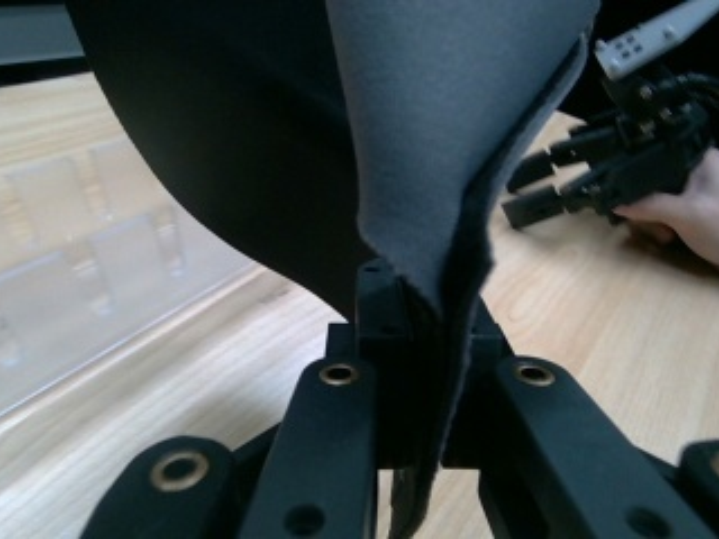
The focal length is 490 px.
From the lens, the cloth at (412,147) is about 5.9 cm away.
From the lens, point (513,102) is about 6.1 cm away.
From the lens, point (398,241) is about 6.7 cm away.
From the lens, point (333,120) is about 9.7 cm away.
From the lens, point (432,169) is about 6.1 cm away.
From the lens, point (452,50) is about 5.5 cm away.
